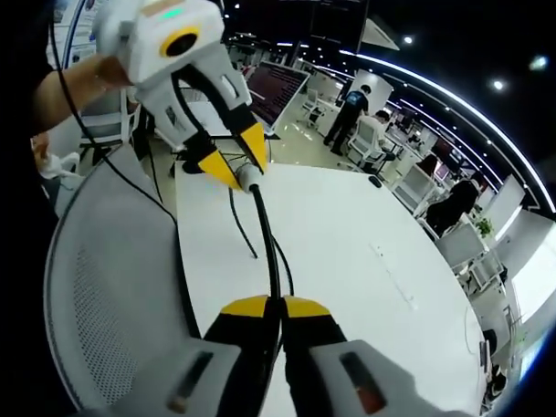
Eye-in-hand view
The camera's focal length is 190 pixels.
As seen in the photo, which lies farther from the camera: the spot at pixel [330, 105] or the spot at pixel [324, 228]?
spot at pixel [330, 105]

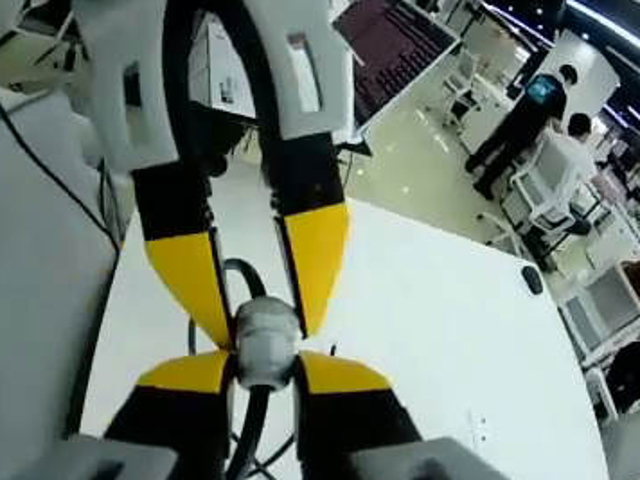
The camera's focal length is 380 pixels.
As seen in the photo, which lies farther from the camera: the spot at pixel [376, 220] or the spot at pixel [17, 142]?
spot at pixel [376, 220]

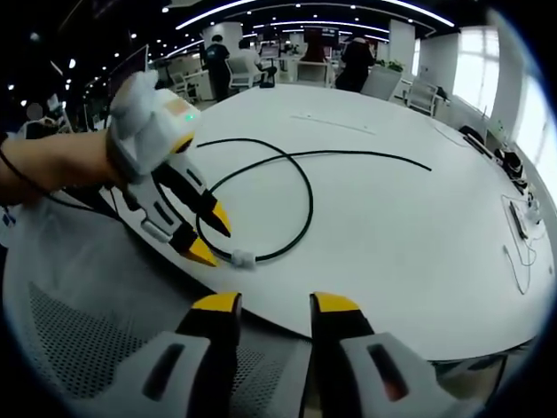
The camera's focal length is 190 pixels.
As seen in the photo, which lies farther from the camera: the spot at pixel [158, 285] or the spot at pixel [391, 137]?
spot at pixel [391, 137]

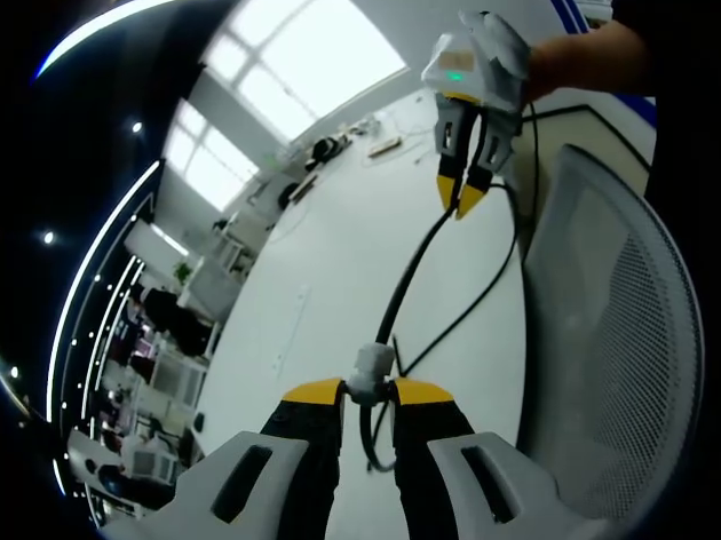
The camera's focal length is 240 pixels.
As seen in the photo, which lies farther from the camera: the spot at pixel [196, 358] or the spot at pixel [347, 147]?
spot at pixel [196, 358]

